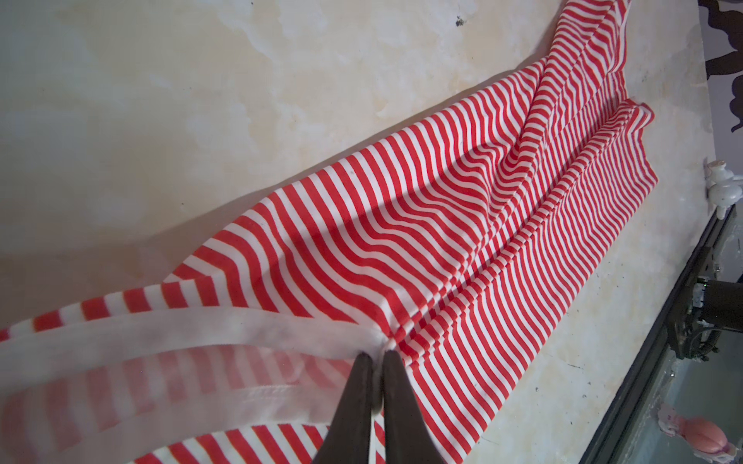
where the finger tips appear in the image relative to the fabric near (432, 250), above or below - below
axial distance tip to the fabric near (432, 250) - 2.9 in
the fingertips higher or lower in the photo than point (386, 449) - higher
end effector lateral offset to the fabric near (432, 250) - right: 1.4 in
